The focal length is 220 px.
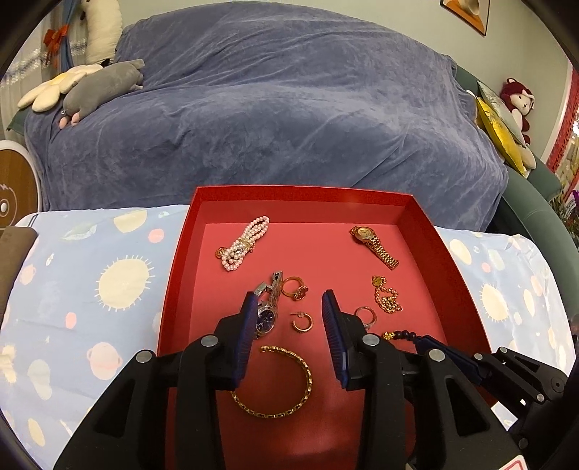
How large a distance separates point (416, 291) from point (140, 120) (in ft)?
2.587

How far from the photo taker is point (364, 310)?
7.41 inches

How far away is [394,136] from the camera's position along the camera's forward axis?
60.3 cm

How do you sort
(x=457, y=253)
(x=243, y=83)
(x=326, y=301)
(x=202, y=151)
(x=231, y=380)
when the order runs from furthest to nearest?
(x=243, y=83), (x=202, y=151), (x=457, y=253), (x=326, y=301), (x=231, y=380)

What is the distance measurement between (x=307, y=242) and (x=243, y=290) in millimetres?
83

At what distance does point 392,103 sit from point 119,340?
1073mm

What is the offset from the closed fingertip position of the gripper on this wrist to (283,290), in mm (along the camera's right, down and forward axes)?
(-6, 6, 60)

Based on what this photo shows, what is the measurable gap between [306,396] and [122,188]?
0.819 m

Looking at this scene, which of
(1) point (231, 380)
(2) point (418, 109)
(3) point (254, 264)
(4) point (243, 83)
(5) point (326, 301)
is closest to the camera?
(1) point (231, 380)

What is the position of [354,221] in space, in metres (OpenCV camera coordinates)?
(0.074, -0.025, 0.254)

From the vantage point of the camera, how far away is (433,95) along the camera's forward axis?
0.797 metres

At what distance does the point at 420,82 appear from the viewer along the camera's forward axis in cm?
79.6

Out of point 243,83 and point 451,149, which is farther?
point 243,83

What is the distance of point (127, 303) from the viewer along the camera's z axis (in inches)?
6.24

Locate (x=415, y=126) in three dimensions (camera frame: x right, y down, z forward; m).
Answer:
(0.457, -0.429, 0.649)

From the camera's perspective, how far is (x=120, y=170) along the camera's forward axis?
561 millimetres

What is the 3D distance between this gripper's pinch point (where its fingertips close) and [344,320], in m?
0.045

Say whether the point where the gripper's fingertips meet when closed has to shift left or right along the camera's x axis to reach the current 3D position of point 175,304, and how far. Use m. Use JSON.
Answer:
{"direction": "left", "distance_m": 0.080}

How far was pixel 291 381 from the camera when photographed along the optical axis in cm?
14.2

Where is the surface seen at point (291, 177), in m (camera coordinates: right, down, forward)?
(0.002, -0.194, 0.644)

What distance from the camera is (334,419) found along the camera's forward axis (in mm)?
124

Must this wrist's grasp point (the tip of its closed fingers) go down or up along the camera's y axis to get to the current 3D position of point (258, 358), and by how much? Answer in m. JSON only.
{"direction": "down", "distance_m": 0.052}

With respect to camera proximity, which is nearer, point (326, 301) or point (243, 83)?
point (326, 301)

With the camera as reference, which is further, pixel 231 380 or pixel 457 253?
pixel 457 253

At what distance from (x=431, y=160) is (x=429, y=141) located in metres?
0.072

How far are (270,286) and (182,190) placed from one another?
60.7 cm

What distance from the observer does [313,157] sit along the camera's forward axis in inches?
24.17
